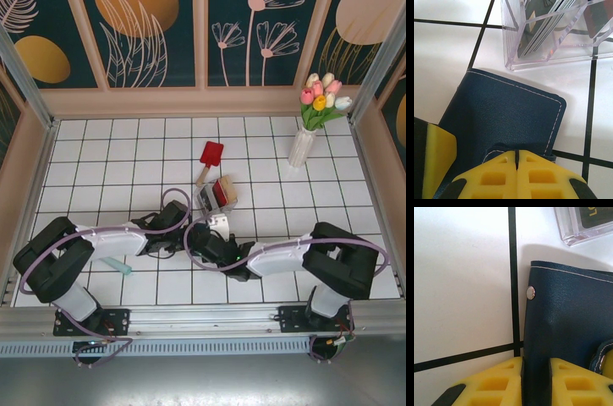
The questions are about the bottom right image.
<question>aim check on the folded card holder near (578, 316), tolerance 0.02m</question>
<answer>No</answer>
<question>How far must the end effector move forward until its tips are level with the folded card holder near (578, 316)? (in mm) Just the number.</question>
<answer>8</answer>
